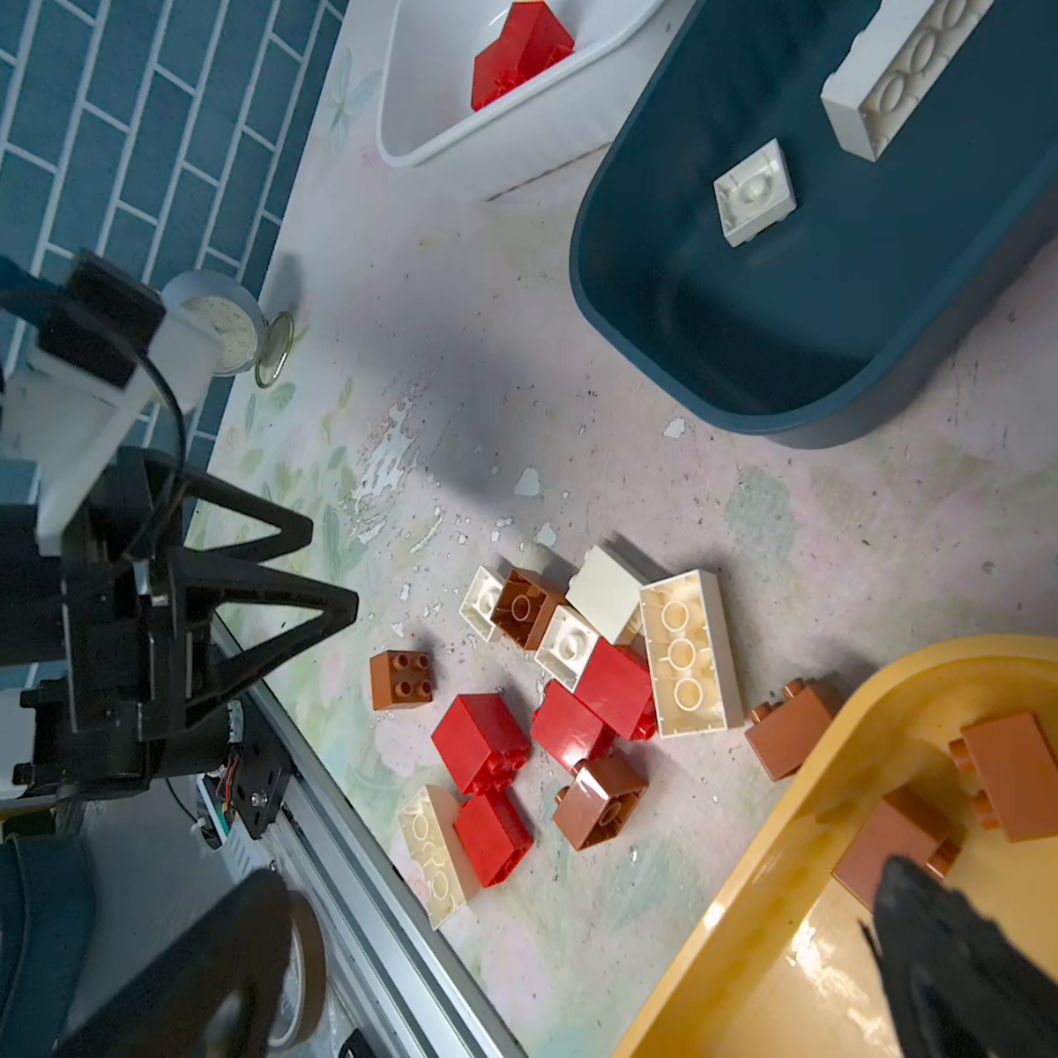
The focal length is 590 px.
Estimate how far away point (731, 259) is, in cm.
29.1
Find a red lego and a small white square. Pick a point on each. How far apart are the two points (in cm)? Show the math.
Red lego: pixel (483, 747), depth ≈ 31.1 cm
Small white square: pixel (754, 189), depth ≈ 27.7 cm
Offset in the image plane ≈ 28.6 cm
Depth offset = 31.1 - 27.7 = 3.4 cm
Total distance = sqrt(offset in the image plane^2 + depth offset^2) = sqrt(28.6^2 + 3.4^2) = 28.8 cm
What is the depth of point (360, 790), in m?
0.418
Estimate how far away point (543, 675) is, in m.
0.331
